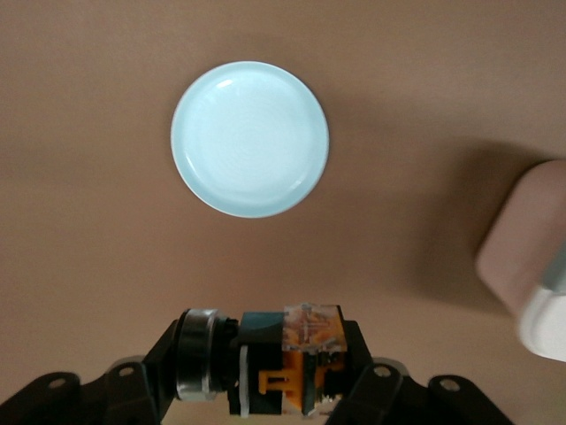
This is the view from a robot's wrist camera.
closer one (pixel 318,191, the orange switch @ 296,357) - the orange switch @ 296,357
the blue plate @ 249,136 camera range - 416 mm
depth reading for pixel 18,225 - 446 mm
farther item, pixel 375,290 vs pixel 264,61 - pixel 375,290
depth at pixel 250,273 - 499 mm
